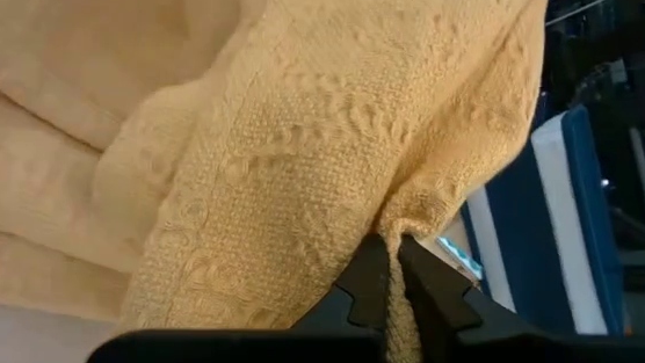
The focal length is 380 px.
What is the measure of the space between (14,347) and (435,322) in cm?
14.6

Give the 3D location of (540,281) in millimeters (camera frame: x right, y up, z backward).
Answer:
(250, -115, -413)

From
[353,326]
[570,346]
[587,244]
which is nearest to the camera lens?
[570,346]

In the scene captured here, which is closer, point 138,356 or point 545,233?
point 138,356

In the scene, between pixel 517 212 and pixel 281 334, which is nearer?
pixel 281 334

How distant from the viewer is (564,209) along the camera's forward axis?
0.40 m

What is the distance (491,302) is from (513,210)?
408 millimetres

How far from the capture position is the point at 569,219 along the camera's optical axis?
393 millimetres

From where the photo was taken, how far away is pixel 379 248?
0.09m

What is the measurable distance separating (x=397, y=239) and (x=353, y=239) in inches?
0.47

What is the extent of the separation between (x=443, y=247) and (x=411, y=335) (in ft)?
1.11

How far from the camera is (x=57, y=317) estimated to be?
0.465 feet

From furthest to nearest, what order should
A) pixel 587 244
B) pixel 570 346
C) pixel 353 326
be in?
pixel 587 244 → pixel 353 326 → pixel 570 346

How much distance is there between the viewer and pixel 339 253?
100 mm

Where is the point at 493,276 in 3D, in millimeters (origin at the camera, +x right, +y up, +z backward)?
(210, -117, -446)

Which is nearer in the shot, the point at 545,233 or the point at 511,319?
the point at 511,319

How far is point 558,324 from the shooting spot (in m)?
0.41

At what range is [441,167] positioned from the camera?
10.8cm

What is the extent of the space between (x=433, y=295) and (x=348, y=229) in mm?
36

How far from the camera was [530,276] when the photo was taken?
41.9 cm

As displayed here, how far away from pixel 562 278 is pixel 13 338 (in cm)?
46.1

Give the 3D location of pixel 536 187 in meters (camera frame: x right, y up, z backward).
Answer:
(0.241, -0.006, -0.407)

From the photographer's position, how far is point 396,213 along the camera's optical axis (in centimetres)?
10.3
